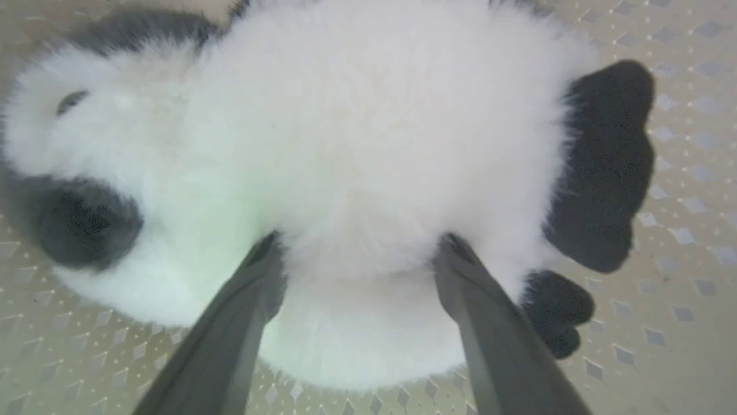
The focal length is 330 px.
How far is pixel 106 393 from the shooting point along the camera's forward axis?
14.0 centimetres

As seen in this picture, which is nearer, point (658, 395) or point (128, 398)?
point (658, 395)

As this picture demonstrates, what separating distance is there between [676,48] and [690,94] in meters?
0.02

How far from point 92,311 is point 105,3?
0.15 metres

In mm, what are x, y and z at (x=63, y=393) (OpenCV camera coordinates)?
(-124, 76, 128)

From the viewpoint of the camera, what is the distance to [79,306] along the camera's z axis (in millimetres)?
145

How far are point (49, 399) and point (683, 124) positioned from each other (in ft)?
0.87

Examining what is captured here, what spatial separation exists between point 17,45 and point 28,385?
0.452 feet

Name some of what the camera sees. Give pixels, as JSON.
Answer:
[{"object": "toy", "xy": [358, 141]}]

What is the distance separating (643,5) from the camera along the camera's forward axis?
0.382 feet

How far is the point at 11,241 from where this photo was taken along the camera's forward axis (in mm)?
126

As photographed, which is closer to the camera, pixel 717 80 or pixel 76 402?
pixel 717 80

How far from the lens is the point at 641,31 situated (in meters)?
0.12

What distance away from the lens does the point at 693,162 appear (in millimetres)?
116

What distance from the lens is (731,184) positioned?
0.10 meters

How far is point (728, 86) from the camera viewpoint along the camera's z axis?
3.89 inches

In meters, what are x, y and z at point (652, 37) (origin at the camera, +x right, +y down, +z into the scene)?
(0.108, -0.065, 0.118)
